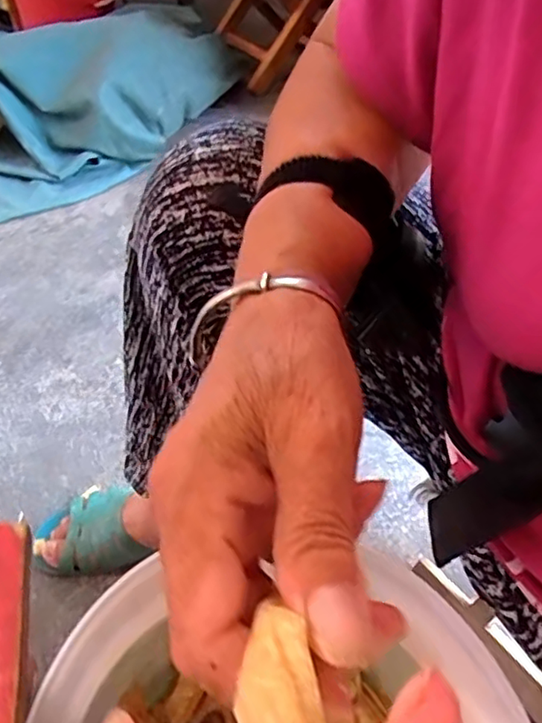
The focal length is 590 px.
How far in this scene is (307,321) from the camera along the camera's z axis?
0.631 feet

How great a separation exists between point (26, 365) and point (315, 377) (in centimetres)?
72.9

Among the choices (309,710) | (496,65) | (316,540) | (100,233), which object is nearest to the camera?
(309,710)

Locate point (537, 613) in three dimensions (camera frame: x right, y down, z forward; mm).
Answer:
(120, 113, 295)

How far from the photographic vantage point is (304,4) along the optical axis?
1.417m

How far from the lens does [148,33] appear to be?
125.2cm

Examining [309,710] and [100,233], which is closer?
[309,710]

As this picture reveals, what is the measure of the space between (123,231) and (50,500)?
546mm

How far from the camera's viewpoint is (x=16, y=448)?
71.9cm

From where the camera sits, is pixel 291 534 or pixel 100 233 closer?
pixel 291 534

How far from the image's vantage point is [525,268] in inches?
8.58

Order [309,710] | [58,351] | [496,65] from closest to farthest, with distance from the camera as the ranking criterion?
1. [309,710]
2. [496,65]
3. [58,351]

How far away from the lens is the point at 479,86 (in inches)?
8.86

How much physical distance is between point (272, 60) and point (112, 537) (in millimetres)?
1310

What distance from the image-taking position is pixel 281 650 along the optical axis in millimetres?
141

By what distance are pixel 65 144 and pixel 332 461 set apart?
1.191 meters

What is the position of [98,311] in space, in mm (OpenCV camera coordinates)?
(-271, -78, 902)

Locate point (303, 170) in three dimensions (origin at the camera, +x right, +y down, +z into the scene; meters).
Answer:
(0.014, -0.085, 0.257)

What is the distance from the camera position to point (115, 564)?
61.7 centimetres

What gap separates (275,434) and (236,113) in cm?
138.8

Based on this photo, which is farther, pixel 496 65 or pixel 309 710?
pixel 496 65

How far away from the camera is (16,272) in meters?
0.957

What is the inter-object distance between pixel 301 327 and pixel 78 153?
1108mm
